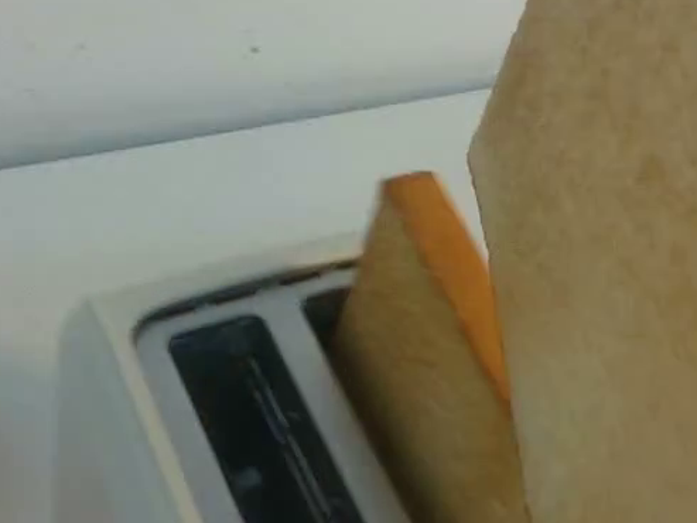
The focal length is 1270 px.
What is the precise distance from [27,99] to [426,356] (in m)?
0.365

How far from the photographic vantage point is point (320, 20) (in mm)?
666

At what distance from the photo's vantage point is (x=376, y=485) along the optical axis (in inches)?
13.85

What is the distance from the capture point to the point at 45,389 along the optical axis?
56.3 centimetres

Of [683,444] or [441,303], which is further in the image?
[441,303]

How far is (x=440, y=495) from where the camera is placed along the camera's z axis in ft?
1.110

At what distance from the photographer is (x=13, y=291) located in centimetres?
59.7

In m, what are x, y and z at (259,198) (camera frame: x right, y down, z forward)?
(-0.046, -0.032, 0.659)

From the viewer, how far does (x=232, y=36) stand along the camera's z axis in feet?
2.142

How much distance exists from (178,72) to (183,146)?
41mm

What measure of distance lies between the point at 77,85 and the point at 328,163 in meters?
0.136

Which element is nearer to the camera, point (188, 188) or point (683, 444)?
point (683, 444)

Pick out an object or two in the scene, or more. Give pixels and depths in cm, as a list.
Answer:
- toast slice (686, 239): 13.3 cm

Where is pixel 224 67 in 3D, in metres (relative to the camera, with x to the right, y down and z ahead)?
(-0.065, -0.102, 0.669)

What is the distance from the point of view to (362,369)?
371 millimetres

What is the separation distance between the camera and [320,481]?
35.0cm

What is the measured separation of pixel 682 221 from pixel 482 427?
0.621 feet

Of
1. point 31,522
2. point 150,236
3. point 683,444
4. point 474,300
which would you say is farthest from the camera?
point 150,236
